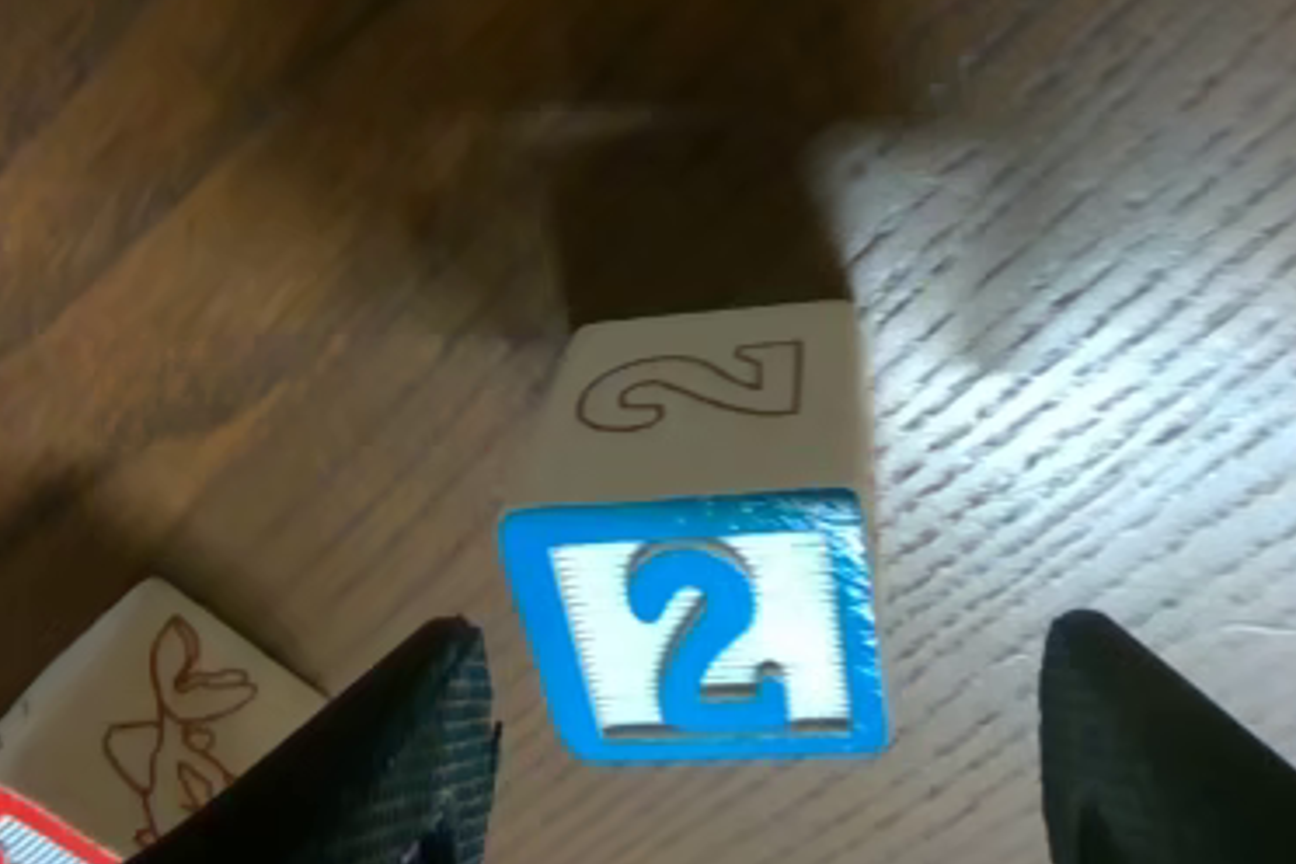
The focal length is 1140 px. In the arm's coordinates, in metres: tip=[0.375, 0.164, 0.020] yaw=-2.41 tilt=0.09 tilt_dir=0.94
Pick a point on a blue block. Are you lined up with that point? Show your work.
Blue block: at (688, 594)
Where the gripper would land: (749, 702)
Gap right in the picture: about -0.005 m
Gap up in the picture: about 0.011 m
Picture right, in the arm's axes = (cos(yaw), sin(yaw)) = (cos(-2.41), sin(-2.41)) = (-0.744, -0.668)
Picture up, in the arm's axes = (-sin(yaw), cos(yaw)) = (0.668, -0.744)
Move = gap right * picture right + gap up * picture up = -0.005 * (-0.744, -0.668) + 0.011 * (0.668, -0.744) = (0.011, -0.005) m
Goal = tip + move = (0.375, 0.164) + (0.011, -0.005) = (0.386, 0.159) m
Length of the move = sqrt(0.011^2 + (-0.005)^2) = 0.012 m
Lined up (within 0.02 m)? 0.012 < 0.02, so yes
